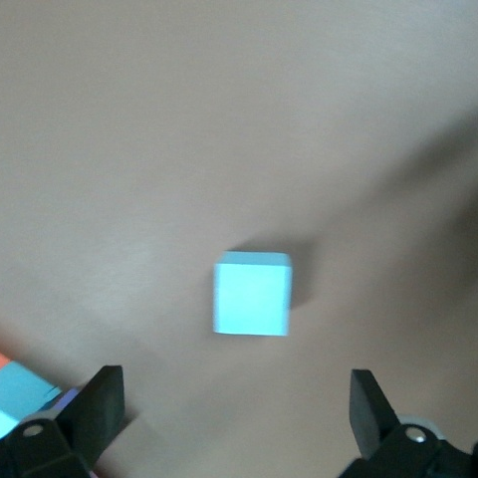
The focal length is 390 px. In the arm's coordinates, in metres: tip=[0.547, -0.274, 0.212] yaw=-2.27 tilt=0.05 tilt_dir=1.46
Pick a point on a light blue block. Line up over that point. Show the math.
Light blue block: pixel (253, 281)
Spot straight below the gripper: (258, 295)
Gap right in the picture ~ -0.004 m
Gap up in the picture ~ 0.012 m
Picture right, in the arm's axes = (cos(yaw), sin(yaw)) = (cos(-2.27), sin(-2.27)) = (-0.644, -0.765)
Picture up, in the arm's axes = (-sin(yaw), cos(yaw)) = (0.765, -0.644)
Move = gap right * picture right + gap up * picture up = -0.004 * (-0.644, -0.765) + 0.012 * (0.765, -0.644) = (0.012, -0.005) m
Target = tip + move = (0.547, -0.274) + (0.012, -0.005) = (0.559, -0.279) m
Distance to move = sqrt(0.012**2 + (-0.005)**2) = 0.013 m
Lined up before the move (within 0.02 m)? 0.013 < 0.02, so yes
